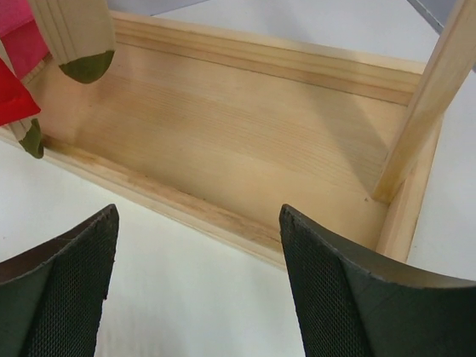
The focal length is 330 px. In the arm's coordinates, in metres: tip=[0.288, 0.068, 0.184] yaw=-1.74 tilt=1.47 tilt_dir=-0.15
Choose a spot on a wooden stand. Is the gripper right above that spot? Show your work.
Wooden stand: pixel (215, 127)
Going straight down, the gripper lands at: (240, 301)
Offset right in the picture ≈ -0.013 m
Offset up in the picture ≈ 0.195 m
Picture right, in the arm's axes = (cos(yaw), sin(yaw)) = (cos(-1.74), sin(-1.74)) = (-0.168, -0.986)
Picture up, in the arm's axes = (-sin(yaw), cos(yaw)) = (0.986, -0.168)
Move = offset right · picture right + offset up · picture up = -0.013 · (-0.168, -0.986) + 0.195 · (0.986, -0.168) = (0.194, -0.020) m
New position = tip + move = (0.288, 0.068) + (0.194, -0.020) = (0.482, 0.048) m
Length of the move = √(0.194² + (-0.020)²) = 0.195 m
Lined up (within 0.02 m)? 0.195 ≥ 0.02, so no
